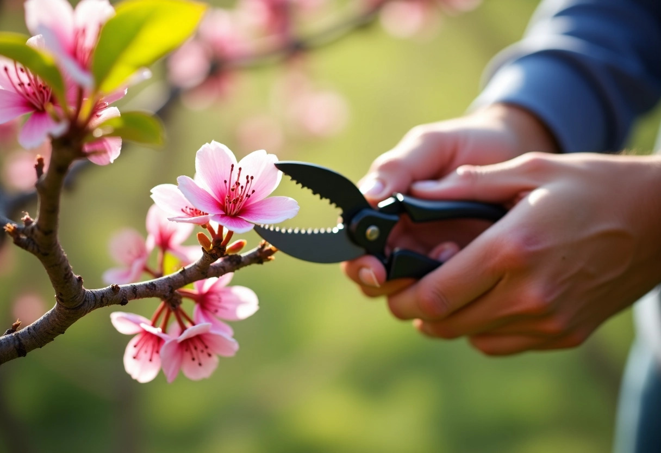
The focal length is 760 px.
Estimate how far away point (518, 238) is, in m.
0.391
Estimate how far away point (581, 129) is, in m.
0.527
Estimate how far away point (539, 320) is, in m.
0.419
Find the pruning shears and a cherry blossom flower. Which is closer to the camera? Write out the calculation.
Pruning shears: pixel (366, 222), depth ~ 39.8 cm
Cherry blossom flower: pixel (232, 190), depth ~ 30.5 cm
Compare the depths: 30.5 < 39.8
Closer to the camera: cherry blossom flower
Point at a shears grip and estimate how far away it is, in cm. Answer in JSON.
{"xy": [440, 209], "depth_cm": 41.9}
